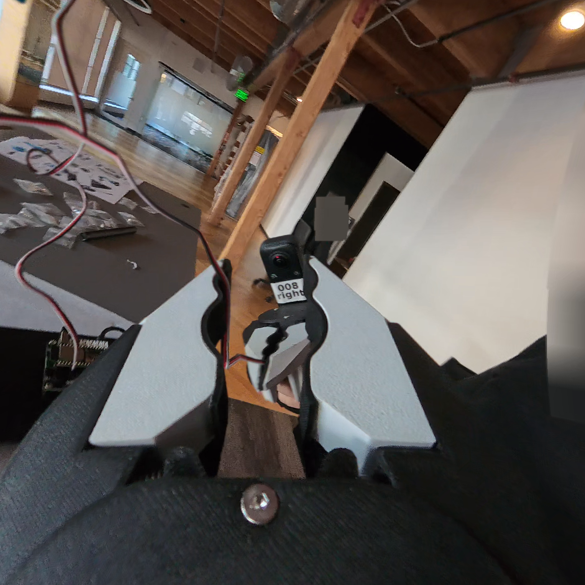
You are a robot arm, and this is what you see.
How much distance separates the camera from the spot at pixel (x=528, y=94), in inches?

102.2 in

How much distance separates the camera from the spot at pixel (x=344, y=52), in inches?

105.2 in

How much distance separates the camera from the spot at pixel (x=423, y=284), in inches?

109.4 in

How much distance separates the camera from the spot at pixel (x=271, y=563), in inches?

1.7 in

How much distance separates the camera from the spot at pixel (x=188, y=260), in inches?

28.1 in

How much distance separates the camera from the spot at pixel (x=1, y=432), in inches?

8.5 in

